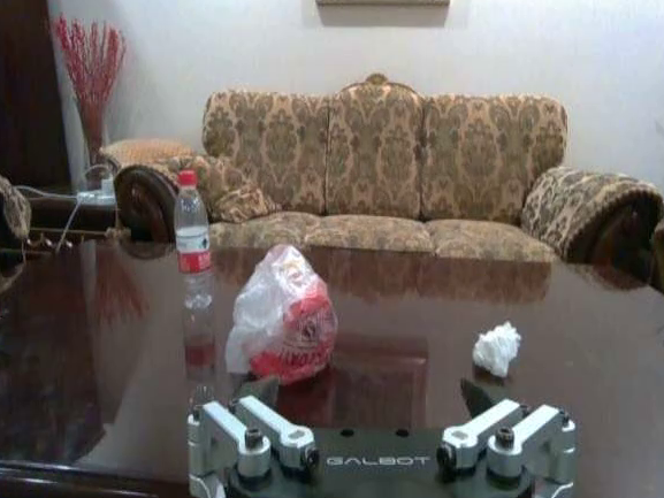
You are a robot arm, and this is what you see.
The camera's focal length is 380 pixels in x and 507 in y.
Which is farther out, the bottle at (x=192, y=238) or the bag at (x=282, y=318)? The bottle.
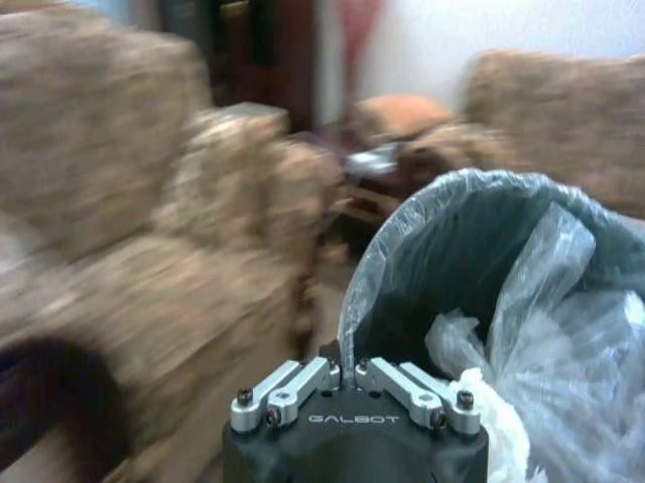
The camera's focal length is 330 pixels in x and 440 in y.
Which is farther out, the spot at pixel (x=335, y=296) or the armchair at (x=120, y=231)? The spot at pixel (x=335, y=296).
